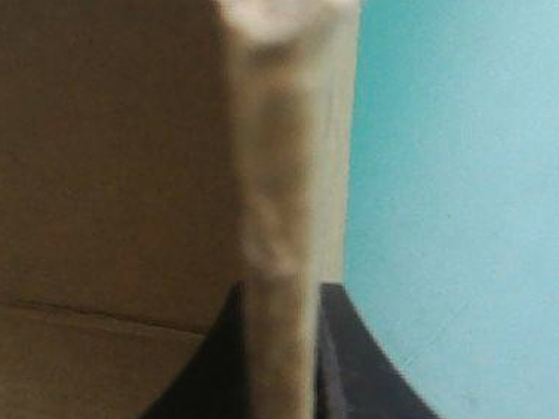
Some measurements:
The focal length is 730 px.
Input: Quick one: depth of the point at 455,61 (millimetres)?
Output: 286
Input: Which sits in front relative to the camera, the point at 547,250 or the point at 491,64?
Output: point at 547,250
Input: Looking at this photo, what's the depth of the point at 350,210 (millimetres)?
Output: 257
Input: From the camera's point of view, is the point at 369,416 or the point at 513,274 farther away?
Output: point at 513,274
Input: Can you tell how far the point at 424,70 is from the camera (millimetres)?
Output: 285
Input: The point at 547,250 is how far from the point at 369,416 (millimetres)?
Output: 176
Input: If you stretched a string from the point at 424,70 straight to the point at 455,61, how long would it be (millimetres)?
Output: 13
